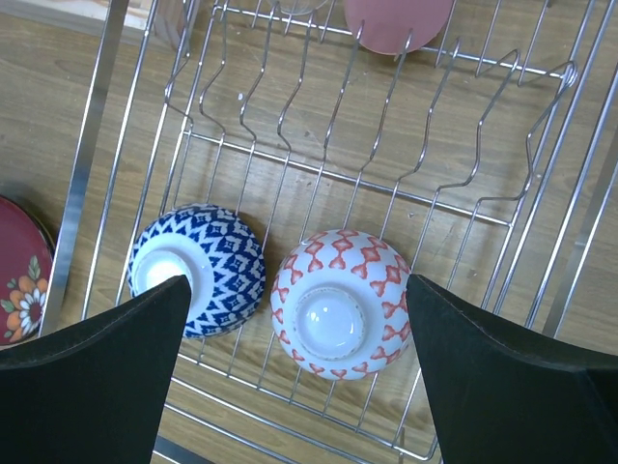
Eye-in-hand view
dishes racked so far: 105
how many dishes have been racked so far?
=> 105 dishes have been racked so far.
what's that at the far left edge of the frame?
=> Dark red plate-like dish with flowers
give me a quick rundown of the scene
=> A metal wire rack sits on a wood-look surface, with two patterned bowls upside down in its lower half and a pink item partly visible at the top. A dark red floral piece is cut off at the left edge. Two dark gripper fingers come in from the bottom corners.
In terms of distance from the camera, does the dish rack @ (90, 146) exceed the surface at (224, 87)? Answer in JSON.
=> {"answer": false}
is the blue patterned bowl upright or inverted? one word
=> Inverted
